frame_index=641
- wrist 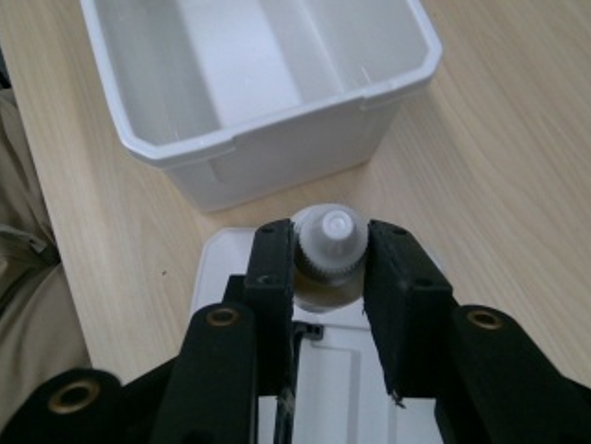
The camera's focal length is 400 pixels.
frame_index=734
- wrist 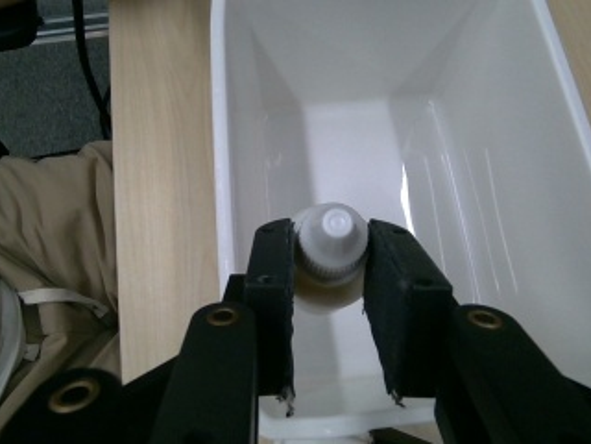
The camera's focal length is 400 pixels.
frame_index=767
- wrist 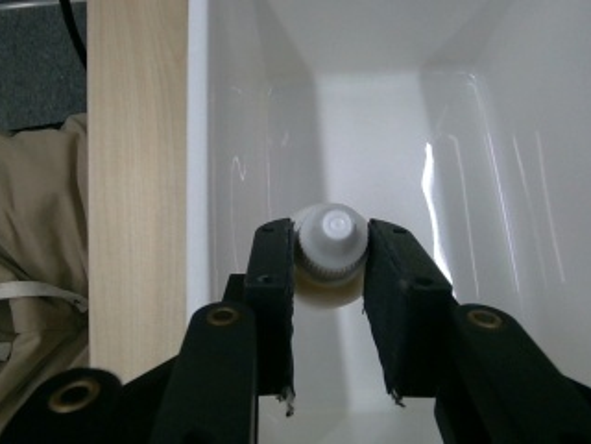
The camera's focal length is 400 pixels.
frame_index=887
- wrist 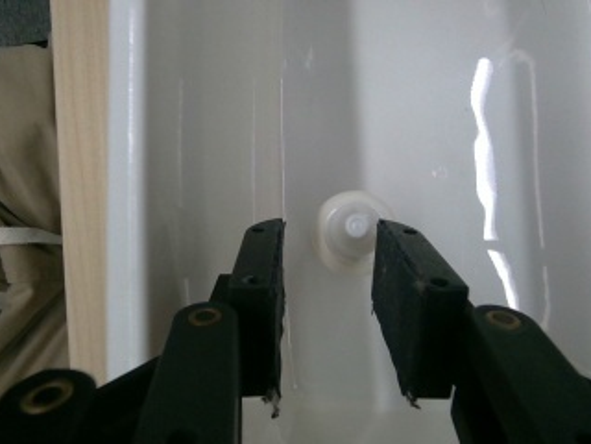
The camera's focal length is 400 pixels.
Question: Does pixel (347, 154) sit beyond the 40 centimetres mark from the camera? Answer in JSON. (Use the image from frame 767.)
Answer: {"result": false}

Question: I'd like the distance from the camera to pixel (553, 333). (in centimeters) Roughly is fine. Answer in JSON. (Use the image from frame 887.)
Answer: {"result_cm": 18}

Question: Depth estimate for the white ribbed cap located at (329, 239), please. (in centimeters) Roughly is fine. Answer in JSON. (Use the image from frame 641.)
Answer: {"result_cm": 9}

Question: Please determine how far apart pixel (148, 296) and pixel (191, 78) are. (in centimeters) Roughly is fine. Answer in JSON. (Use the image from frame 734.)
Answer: {"result_cm": 19}

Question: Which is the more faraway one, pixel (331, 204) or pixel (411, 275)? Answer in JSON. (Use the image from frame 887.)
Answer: {"result": "pixel (331, 204)"}

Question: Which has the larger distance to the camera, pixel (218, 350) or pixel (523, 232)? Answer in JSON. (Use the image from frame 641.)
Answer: {"result": "pixel (523, 232)"}

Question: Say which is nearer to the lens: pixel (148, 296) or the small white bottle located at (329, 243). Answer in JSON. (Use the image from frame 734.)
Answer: {"result": "small white bottle located at (329, 243)"}

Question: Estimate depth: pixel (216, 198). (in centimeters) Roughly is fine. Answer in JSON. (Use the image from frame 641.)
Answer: {"result_cm": 29}

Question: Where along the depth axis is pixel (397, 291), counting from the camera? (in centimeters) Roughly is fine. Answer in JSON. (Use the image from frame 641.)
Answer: {"result_cm": 8}

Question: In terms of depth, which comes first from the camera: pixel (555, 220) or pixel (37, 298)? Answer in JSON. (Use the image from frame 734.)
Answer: {"result": "pixel (555, 220)"}

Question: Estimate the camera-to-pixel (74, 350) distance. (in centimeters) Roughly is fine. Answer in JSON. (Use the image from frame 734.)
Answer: {"result_cm": 39}

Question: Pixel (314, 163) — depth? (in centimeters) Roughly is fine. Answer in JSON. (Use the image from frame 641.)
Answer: {"result_cm": 29}

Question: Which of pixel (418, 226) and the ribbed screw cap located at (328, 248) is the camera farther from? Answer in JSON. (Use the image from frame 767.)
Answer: {"result": "pixel (418, 226)"}

